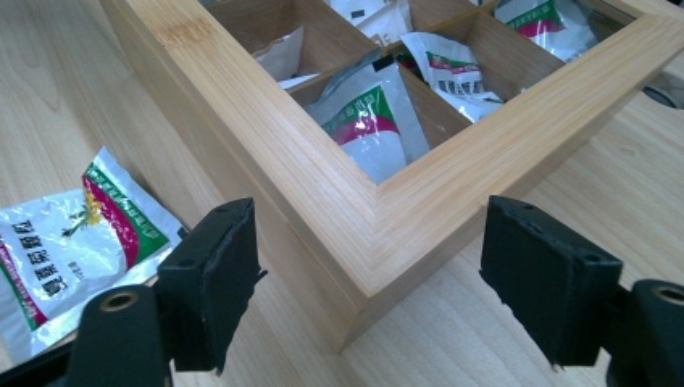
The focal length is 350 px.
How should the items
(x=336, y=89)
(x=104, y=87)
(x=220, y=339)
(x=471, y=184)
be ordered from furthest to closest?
(x=104, y=87) → (x=336, y=89) → (x=471, y=184) → (x=220, y=339)

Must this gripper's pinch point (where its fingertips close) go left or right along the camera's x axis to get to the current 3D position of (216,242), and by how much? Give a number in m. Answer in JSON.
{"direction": "left", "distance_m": 0.034}

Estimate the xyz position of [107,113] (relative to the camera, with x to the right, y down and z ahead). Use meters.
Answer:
(-0.149, -0.051, 0.221)

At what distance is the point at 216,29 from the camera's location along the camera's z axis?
133 mm

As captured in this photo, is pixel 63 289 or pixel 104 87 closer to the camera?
pixel 63 289

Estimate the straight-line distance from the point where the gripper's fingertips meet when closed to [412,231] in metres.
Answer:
0.019

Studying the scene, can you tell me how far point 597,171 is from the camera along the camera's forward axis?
0.230 meters

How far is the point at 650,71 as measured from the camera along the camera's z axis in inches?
6.30

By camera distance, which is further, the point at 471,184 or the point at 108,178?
the point at 108,178

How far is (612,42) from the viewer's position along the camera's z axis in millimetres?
166

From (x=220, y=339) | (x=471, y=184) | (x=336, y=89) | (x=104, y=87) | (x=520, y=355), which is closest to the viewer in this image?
(x=220, y=339)

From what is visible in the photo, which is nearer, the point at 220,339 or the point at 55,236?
the point at 220,339

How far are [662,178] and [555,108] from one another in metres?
0.163

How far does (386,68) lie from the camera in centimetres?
15.0

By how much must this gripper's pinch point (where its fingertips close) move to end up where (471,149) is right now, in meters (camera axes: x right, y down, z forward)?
(0.035, -0.021, 0.004)

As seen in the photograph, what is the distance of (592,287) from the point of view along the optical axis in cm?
6.5

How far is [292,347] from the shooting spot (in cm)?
15.8

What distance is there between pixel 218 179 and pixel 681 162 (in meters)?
0.304

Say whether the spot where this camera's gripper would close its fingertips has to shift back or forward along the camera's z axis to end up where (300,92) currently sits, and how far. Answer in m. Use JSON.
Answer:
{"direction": "forward", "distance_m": 0.026}

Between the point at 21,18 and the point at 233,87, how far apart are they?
0.876 ft

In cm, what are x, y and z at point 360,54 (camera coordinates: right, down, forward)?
(0.9, -6.6, 16.6)

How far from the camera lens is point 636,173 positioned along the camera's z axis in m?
0.232

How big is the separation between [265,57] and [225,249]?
140 millimetres

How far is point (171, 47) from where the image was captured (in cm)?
12.6

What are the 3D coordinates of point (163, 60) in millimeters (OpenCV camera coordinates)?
(-70, -52, 137)

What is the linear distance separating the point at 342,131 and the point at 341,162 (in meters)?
0.045

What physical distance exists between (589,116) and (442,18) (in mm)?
102
